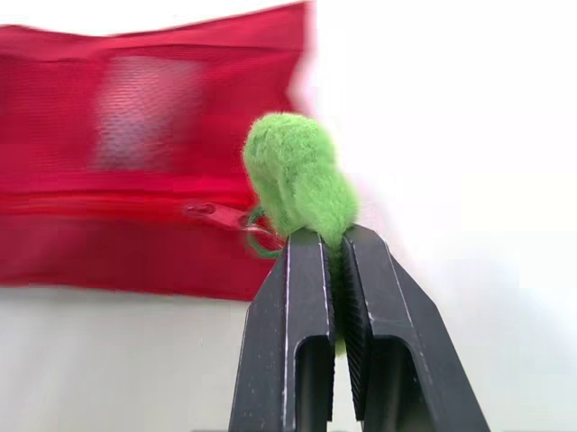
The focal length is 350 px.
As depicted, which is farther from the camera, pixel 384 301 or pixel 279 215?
pixel 279 215

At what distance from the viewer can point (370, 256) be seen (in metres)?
0.072

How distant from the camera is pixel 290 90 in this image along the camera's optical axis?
0.221 m

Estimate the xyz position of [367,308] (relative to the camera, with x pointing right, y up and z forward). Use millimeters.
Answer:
(14, -16, 61)

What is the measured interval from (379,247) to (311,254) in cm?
1.5

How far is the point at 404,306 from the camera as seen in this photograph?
6.2cm

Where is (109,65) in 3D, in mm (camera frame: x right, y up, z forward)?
(-123, 103, 239)

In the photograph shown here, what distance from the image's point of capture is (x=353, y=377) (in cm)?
6.6

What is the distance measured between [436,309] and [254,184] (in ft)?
0.204

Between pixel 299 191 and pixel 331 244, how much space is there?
0.052ft

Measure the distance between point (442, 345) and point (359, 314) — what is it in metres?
0.014

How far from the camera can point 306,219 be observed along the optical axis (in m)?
0.085

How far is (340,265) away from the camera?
0.264 ft

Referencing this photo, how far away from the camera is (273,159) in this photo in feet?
0.306

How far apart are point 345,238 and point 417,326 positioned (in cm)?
2.6

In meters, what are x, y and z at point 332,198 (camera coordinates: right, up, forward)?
(0.010, 0.004, 0.086)

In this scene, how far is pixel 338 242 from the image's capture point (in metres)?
0.082

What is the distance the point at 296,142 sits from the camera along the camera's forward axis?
0.294 ft

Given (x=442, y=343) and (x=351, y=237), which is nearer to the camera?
(x=442, y=343)
